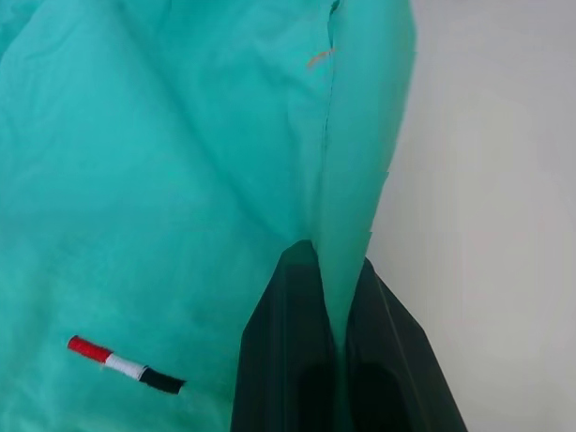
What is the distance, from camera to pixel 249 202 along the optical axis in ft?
0.345

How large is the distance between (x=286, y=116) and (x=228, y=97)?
0.024 m

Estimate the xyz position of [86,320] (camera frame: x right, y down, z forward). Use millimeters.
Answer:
(-56, 29, 102)

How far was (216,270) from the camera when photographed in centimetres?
9.8

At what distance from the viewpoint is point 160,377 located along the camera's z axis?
0.092 metres

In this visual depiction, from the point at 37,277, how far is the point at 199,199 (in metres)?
0.054

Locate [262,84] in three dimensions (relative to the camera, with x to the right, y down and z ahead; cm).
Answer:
(-0.8, -4.3, 12.1)

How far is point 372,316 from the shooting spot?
0.212 feet

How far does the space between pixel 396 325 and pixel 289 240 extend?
0.039 m

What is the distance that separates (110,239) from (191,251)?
0.027 metres

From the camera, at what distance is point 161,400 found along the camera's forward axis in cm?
9.1

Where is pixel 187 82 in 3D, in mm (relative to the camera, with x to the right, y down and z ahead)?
(-35, -47, 128)

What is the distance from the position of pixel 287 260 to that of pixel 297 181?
0.114ft

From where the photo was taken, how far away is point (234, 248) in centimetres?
10.0

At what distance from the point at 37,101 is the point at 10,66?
0.023 m

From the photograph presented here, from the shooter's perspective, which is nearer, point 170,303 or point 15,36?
point 170,303

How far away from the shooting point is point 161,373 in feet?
0.303

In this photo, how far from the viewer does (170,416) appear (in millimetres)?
89

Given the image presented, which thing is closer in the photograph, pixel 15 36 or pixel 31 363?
pixel 31 363

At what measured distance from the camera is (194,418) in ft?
0.286

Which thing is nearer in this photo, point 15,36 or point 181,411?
point 181,411
